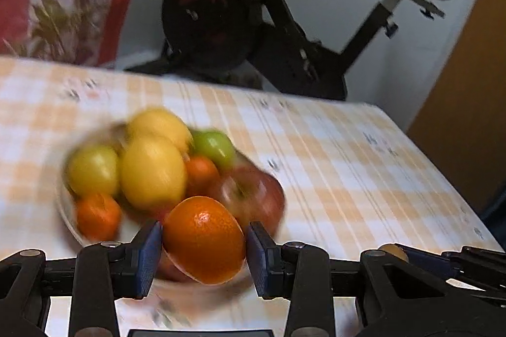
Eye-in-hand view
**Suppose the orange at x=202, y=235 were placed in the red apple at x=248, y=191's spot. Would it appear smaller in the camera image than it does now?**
Yes.

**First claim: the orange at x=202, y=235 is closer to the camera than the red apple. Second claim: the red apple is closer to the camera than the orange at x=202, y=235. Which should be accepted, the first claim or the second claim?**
The first claim.

